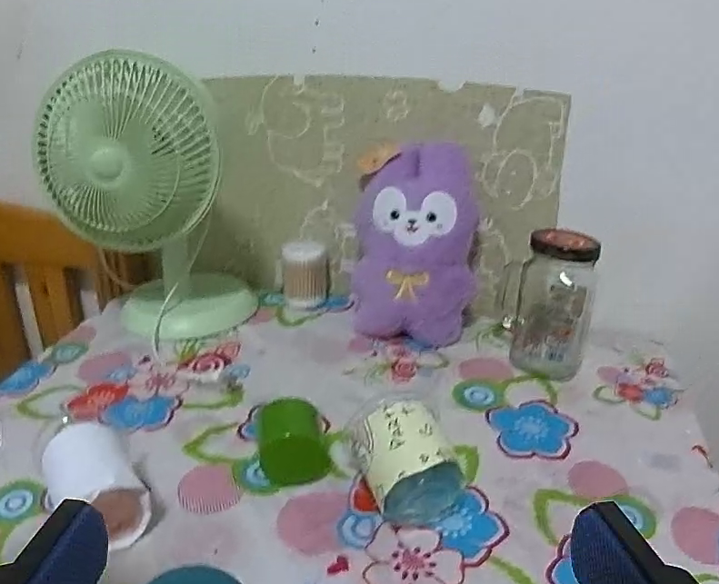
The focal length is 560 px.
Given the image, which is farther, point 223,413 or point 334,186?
point 334,186

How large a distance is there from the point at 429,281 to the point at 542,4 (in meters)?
0.344

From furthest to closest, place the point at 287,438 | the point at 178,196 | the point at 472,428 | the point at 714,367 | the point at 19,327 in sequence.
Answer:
the point at 19,327, the point at 714,367, the point at 178,196, the point at 472,428, the point at 287,438

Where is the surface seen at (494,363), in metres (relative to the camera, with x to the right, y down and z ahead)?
(0.141, 0.073, 0.571)

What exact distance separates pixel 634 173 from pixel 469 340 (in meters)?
0.279

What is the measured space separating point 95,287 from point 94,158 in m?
0.331

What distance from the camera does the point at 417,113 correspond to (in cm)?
62.8

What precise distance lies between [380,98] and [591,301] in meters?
0.329

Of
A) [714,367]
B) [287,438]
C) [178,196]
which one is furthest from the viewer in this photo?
[714,367]

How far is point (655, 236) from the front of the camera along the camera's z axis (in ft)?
1.986

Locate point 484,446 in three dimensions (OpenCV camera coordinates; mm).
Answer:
(103, 126, 441)

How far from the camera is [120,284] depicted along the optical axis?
75.3 centimetres

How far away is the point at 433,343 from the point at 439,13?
14.81 inches

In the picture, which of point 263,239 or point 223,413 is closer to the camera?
point 223,413

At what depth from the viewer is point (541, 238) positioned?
0.520m

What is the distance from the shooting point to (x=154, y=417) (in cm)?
46.6

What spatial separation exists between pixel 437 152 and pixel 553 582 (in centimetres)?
46.3

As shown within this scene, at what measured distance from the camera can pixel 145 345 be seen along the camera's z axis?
0.591 m

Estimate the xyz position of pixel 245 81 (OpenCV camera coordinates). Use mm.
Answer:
(-139, -266, 658)

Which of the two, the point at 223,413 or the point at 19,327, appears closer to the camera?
the point at 223,413

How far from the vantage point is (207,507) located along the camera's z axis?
0.365 metres

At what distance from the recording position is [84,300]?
825mm

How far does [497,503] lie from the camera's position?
37.7 centimetres
